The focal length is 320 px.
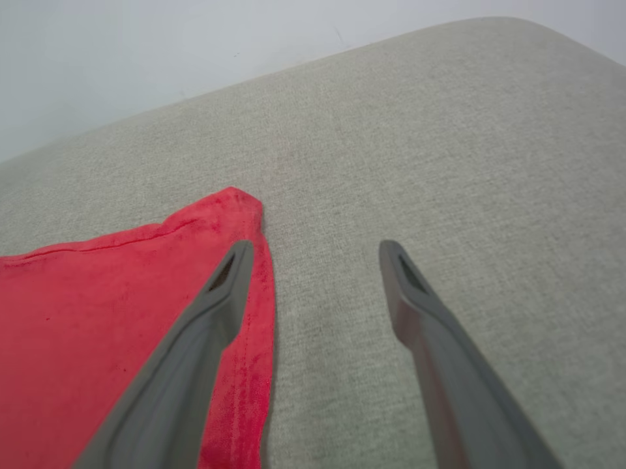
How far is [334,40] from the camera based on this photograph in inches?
19.90

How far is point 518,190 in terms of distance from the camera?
7.18 inches

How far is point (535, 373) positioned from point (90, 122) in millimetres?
674

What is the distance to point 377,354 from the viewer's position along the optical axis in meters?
0.144

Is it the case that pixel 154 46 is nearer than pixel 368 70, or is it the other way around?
pixel 368 70

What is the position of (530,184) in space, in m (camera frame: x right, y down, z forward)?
(0.126, -0.029, 0.184)

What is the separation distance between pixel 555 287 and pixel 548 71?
20.2 cm

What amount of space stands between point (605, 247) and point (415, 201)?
0.094 m

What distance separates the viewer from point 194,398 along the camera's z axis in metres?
0.065

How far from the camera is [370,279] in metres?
0.166

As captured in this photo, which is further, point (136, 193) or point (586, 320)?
point (136, 193)

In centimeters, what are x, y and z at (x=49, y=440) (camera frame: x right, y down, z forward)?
(-12.6, 9.9, 14.7)

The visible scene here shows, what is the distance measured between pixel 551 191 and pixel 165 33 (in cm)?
53.1

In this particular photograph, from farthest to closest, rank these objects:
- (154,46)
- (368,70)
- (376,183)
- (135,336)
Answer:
(154,46)
(368,70)
(376,183)
(135,336)

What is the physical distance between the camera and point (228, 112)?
1.032ft

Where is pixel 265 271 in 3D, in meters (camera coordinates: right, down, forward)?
(-0.026, 0.020, 0.176)

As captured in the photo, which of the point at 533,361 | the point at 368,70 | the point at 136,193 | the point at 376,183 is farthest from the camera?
the point at 368,70

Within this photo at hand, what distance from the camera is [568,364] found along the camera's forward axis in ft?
0.425

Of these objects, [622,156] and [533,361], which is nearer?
[533,361]

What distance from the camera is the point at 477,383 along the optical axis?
0.201 feet

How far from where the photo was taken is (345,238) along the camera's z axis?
183mm

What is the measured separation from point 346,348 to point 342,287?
0.031 meters

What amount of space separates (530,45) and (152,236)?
0.354 metres
